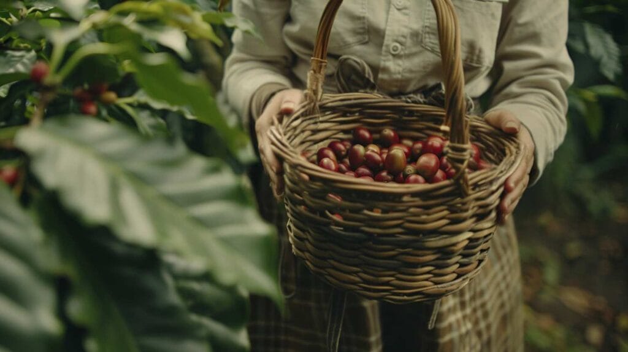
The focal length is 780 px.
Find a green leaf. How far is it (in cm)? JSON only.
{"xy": [156, 197], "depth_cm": 44.1}
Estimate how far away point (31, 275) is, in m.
0.42
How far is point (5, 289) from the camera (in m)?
0.41
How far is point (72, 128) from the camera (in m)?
0.45
